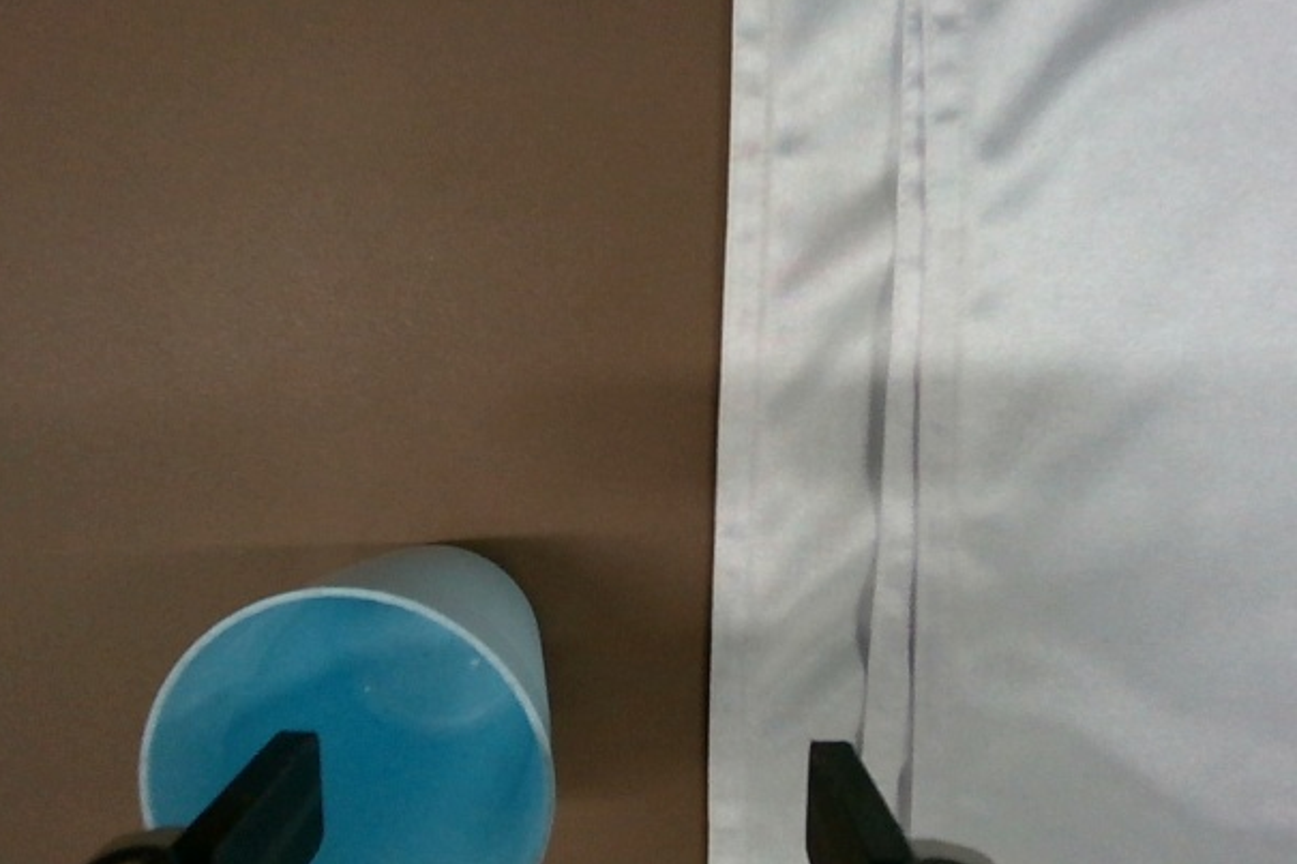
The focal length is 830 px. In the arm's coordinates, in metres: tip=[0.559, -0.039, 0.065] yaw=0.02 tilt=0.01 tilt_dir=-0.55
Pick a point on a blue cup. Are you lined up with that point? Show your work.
Blue cup: pixel (408, 659)
Spot straight below the gripper: (565, 777)
Offset right in the picture ≈ -0.047 m
Offset up in the picture ≈ 0.003 m
Picture right, in the arm's axes = (cos(yaw), sin(yaw)) = (cos(0.02), sin(0.02)) = (1.000, 0.020)
Picture up, in the arm's axes = (-sin(yaw), cos(yaw)) = (-0.020, 1.000)
Move = offset right × picture right + offset up × picture up = -0.047 × (1.000, 0.020) + 0.003 × (-0.020, 1.000) = (-0.047, 0.002) m
New position = tip + move = (0.559, -0.039) + (-0.047, 0.002) = (0.512, -0.037) m
Length of the move = √((-0.047)² + 0.002²) = 0.047 m
Lined up (within 0.02 m)? 0.047 ≥ 0.02, so no
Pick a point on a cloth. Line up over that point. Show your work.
Cloth: pixel (1008, 485)
Spot straight below the gripper: (565, 777)
Offset right in the picture ≈ 0.119 m
Offset up in the picture ≈ 0.048 m
Picture right, in the arm's axes = (cos(yaw), sin(yaw)) = (cos(0.02), sin(0.02)) = (1.000, 0.020)
Picture up, in the arm's axes = (-sin(yaw), cos(yaw)) = (-0.020, 1.000)
Move = offset right × picture right + offset up × picture up = 0.119 × (1.000, 0.020) + 0.048 × (-0.020, 1.000) = (0.118, 0.050) m
New position = tip + move = (0.559, -0.039) + (0.118, 0.050) = (0.677, 0.011) m
Length of the move = √(0.118² + 0.050²) = 0.128 m
Already lined up (within 0.02 m)? 0.128 ≥ 0.02, so no
